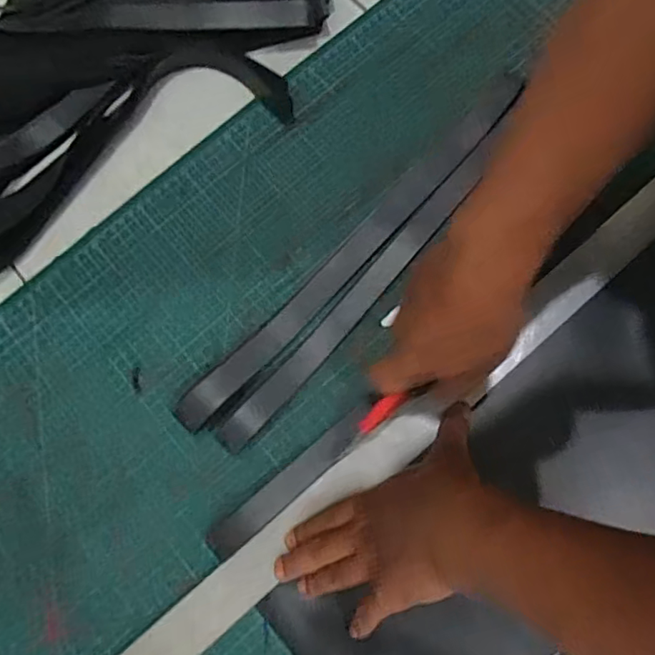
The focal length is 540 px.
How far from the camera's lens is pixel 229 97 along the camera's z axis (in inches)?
19.95

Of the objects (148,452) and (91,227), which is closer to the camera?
(148,452)

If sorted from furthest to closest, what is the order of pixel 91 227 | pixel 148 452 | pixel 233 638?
pixel 91 227, pixel 148 452, pixel 233 638

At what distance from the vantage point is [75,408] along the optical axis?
468mm

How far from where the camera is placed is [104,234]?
494 mm

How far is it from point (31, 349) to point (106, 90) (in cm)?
24.3

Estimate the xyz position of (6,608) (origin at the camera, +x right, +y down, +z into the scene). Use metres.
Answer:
(-0.238, 0.210, 0.438)

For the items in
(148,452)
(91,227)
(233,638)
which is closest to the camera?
(233,638)

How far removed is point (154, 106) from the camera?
51.3 centimetres

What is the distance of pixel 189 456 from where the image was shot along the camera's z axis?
0.449 meters

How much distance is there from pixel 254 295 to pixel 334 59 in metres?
0.236

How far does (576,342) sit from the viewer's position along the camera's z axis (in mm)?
413

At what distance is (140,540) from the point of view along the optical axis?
43.9 cm

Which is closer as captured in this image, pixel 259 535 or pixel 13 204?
pixel 259 535

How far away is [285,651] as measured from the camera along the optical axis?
1.339ft

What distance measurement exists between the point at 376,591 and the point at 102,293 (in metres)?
0.328

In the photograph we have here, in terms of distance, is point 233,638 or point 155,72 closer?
point 233,638

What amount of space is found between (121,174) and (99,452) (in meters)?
0.244

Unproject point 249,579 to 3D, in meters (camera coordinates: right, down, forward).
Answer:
(-0.055, 0.187, 0.414)

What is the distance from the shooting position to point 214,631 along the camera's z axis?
0.411 m

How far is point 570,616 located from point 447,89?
1.407ft

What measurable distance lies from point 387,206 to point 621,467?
0.940 feet

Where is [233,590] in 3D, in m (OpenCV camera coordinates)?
(-0.067, 0.194, 0.414)
